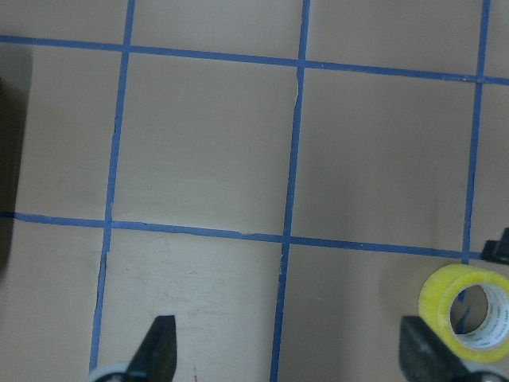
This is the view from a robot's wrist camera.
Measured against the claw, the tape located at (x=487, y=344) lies right.
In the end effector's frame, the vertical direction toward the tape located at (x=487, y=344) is down.
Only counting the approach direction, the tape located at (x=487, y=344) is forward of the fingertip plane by 281 millimeters.
